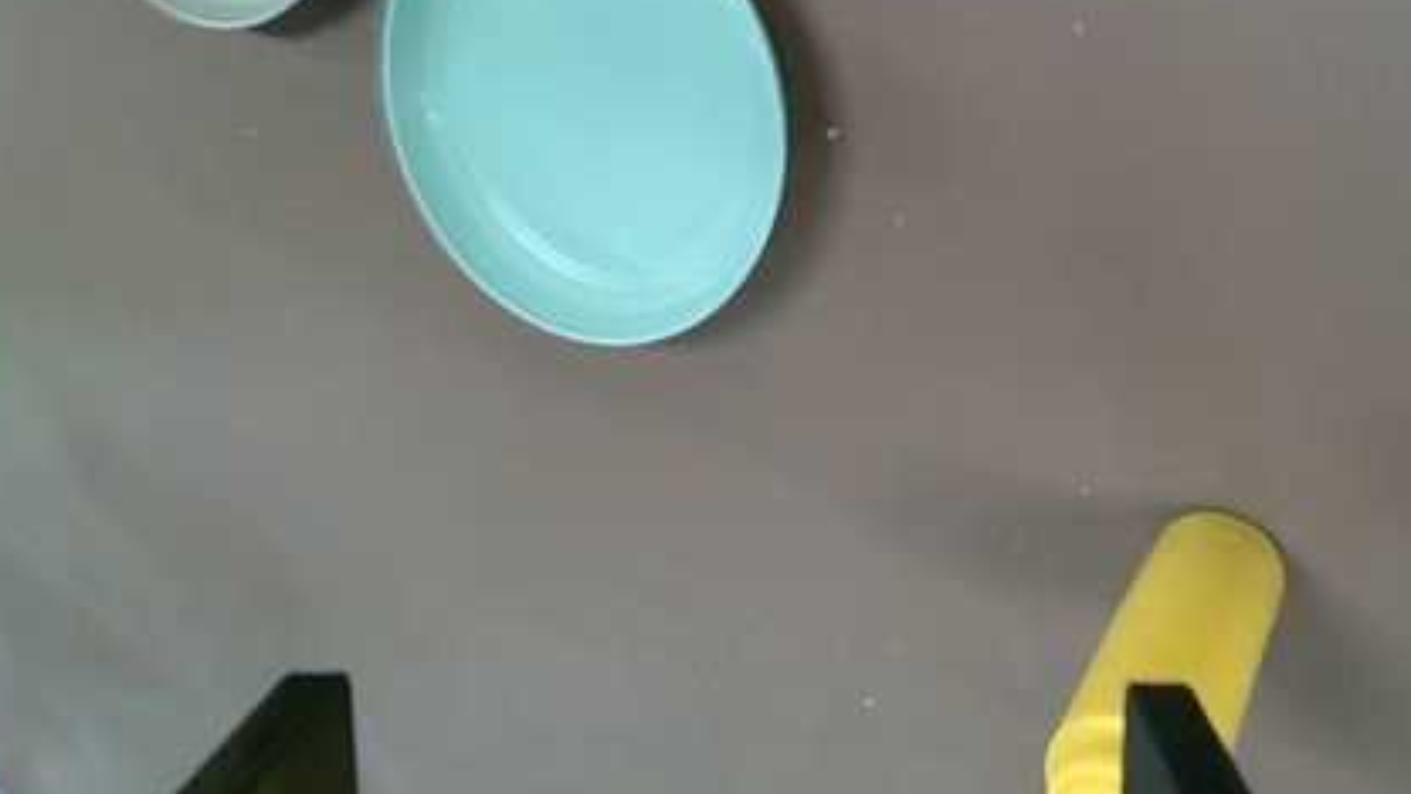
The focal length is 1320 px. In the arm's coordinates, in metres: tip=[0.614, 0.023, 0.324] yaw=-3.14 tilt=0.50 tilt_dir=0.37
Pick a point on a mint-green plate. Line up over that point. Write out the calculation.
Mint-green plate: pixel (581, 89)
Where the gripper would land: (1232, 158)
Offset right in the picture ~ -0.266 m
Offset up in the picture ~ 0.005 m
Picture right, in the arm's axes = (cos(yaw), sin(yaw)) = (cos(-3.14), sin(-3.14)) = (-1.000, -0.002)
Picture up, in the arm's axes = (-sin(yaw), cos(yaw)) = (0.002, -1.000)
Move = offset right * picture right + offset up * picture up = -0.266 * (-1.000, -0.002) + 0.005 * (0.002, -1.000) = (0.266, -0.004) m
New position = tip + move = (0.614, 0.023) + (0.266, -0.004) = (0.880, 0.019) m
Length of the move = sqrt(0.266**2 + (-0.004)**2) = 0.266 m
Lined up before the move (within 0.02 m)? 0.266 >= 0.02, so no
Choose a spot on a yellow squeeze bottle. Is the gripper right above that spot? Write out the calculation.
Yellow squeeze bottle: pixel (1192, 626)
Where the gripper would land: (1232, 158)
Offset right in the picture ~ 0.011 m (measured in the arm's xy plane; from this camera angle, the point appears left of the landing spot)
Offset up in the picture ~ -0.132 m
Picture right, in the arm's axes = (cos(yaw), sin(yaw)) = (cos(-3.14), sin(-3.14)) = (-1.000, -0.002)
Picture up, in the arm's axes = (-sin(yaw), cos(yaw)) = (0.002, -1.000)
Move = offset right * picture right + offset up * picture up = 0.011 * (-1.000, -0.002) + (-0.132) * (0.002, -1.000) = (-0.011, 0.132) m
New position = tip + move = (0.614, 0.023) + (-0.011, 0.132) = (0.603, 0.155) m
Length of the move = sqrt((-0.011)**2 + 0.132**2) = 0.132 m
Lined up (within 0.02 m)? 0.132 >= 0.02, so no
